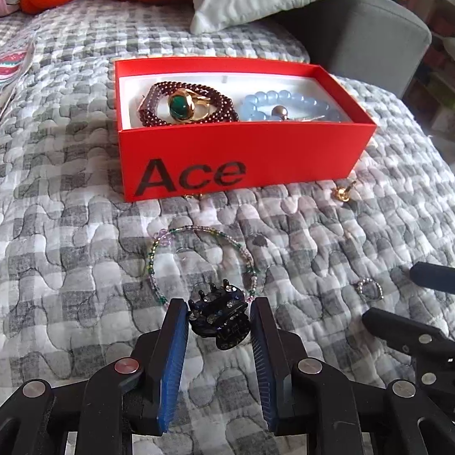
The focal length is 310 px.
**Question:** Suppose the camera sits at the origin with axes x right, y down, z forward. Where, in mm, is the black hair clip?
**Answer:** (-2, 33, 108)

